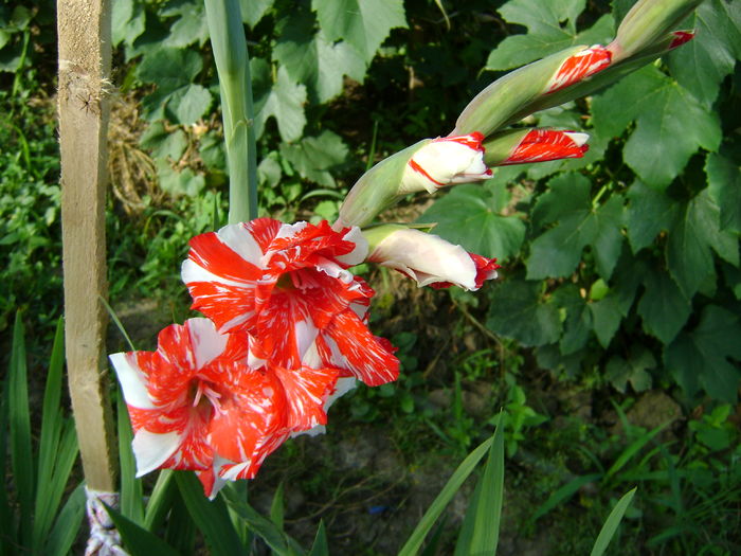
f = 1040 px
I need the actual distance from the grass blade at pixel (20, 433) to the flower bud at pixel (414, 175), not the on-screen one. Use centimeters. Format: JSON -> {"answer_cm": 39.1}
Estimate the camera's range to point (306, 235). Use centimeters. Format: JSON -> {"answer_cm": 50.9}
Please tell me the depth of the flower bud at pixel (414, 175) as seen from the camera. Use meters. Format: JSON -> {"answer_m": 0.525}
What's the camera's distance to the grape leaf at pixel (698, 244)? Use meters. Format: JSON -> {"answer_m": 1.049}
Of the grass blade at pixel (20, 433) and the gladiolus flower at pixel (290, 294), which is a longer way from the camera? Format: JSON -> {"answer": "grass blade"}
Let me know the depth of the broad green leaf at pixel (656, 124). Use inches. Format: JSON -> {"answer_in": 38.0}
